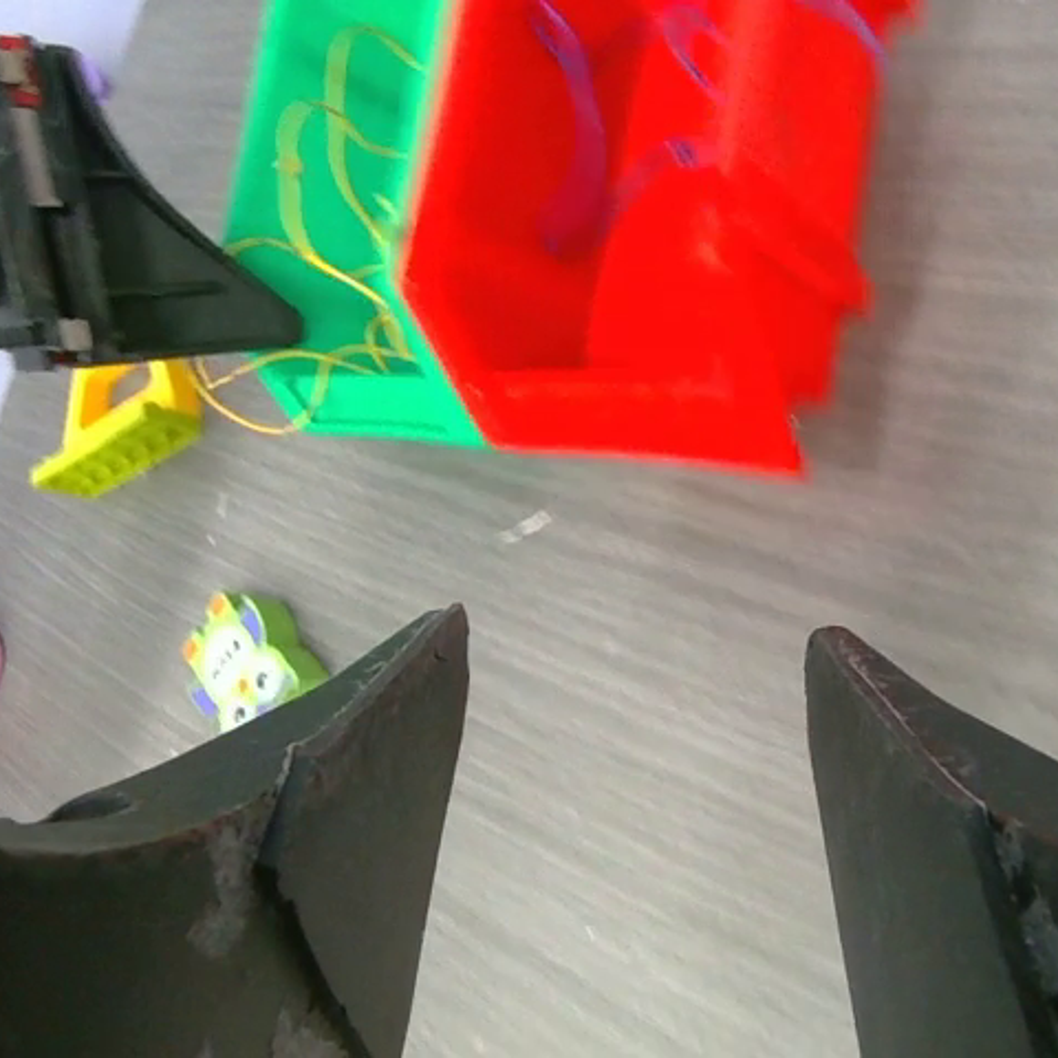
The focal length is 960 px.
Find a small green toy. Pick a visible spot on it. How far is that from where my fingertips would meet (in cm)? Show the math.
Where the fingertips would meet: at (631, 640), depth ≈ 14.9 cm
Small green toy: at (252, 662), depth ≈ 40.2 cm
Ahead = object depth - fingertip depth = 40.2 - 14.9 = 25.3 cm
Right of the fingertips ≈ -16.6 cm
Down from the fingertips ≈ 3.8 cm
Distance = √(ahead² + right² + down²) = √(25.3² + (-16.6)² + 3.8²) = 30.5 cm
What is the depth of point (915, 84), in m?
0.318
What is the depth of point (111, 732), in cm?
47.2
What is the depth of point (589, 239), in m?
0.330
